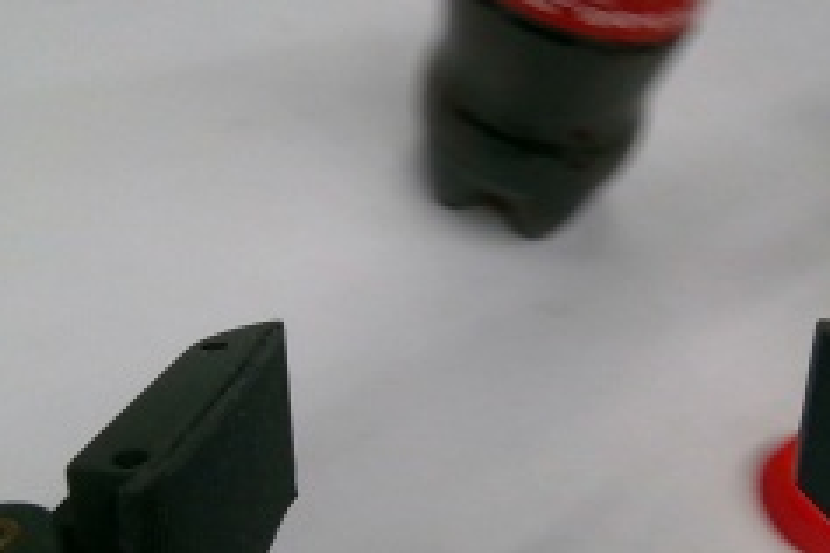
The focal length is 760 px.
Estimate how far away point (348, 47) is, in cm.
24.4
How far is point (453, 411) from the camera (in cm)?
18.0
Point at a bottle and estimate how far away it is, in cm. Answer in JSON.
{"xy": [572, 12], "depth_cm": 16.1}
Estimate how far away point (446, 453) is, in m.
0.174
